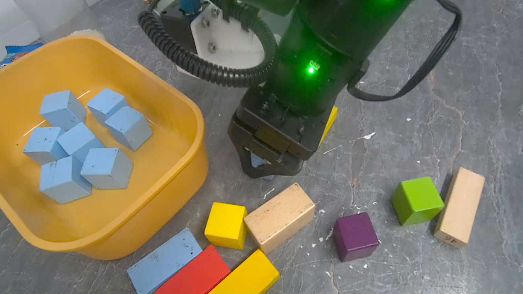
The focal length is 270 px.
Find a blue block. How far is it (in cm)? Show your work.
Pixel: (44, 151)
Edge pixels: (24, 149), (58, 143)
Span in the image = √((58 - 24)² + (149 - 143)²) = 35 px
Actual span ≈ 3.5 cm
Depth = focal length × actual span / span in the image = 270 × 3.5 / 35 = 27.0 cm
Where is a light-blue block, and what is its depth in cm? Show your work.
Pixel: (163, 262)
Edge pixels: (155, 250), (173, 275)
Span in the image = √((173 - 155)² + (275 - 250)²) = 31 px
Actual span ≈ 2.7 cm
Depth = focal length × actual span / span in the image = 270 × 2.7 / 31 = 23.5 cm
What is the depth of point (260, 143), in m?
0.213
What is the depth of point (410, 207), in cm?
24.4
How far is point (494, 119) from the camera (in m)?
0.325
